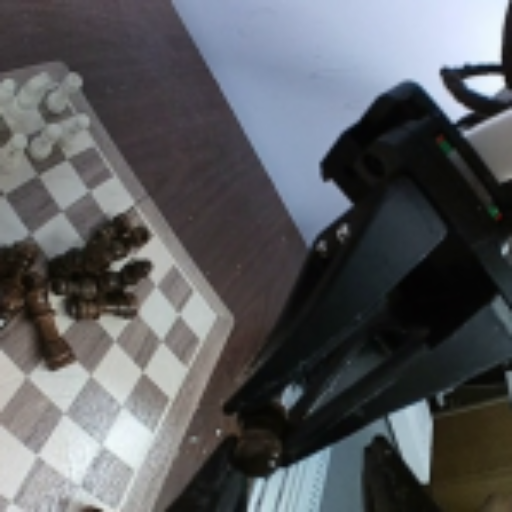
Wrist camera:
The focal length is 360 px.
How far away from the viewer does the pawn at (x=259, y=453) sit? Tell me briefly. Seen from the camera, the pawn at (x=259, y=453) lies at a depth of 77 millimetres.
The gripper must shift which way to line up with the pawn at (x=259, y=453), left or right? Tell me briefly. Compared with the jaws, the pawn at (x=259, y=453) is off to the left.
